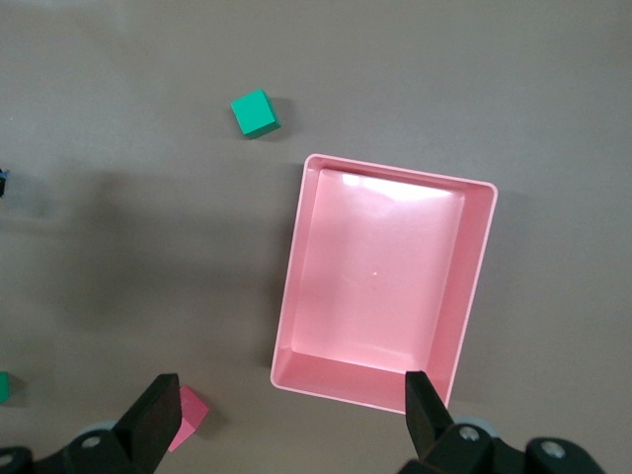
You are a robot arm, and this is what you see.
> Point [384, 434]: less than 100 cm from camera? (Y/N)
Y
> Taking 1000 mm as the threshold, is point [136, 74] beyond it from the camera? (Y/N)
N
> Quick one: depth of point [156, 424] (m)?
0.13 m
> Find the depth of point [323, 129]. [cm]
57 cm
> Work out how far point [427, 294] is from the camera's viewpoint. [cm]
59 cm
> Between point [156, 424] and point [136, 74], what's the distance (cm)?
60 cm
